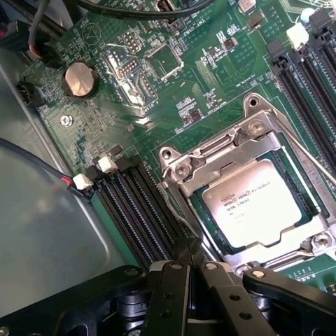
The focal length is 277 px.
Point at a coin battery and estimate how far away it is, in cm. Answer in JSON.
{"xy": [79, 79], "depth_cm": 16.6}
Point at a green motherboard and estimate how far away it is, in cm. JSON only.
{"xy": [173, 97], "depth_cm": 15.8}
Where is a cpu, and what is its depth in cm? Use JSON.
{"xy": [258, 203], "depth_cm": 14.8}
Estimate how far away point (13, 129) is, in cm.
16.3
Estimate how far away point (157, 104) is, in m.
0.161
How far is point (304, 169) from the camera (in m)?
0.143
